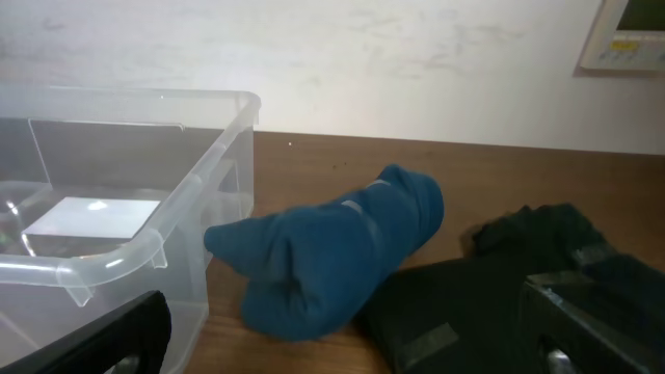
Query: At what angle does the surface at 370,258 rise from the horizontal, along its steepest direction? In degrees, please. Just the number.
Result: 61
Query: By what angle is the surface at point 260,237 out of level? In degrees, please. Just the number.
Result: 46
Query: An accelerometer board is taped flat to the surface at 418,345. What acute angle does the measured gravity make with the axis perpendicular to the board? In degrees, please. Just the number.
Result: 13
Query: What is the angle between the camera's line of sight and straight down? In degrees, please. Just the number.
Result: 58
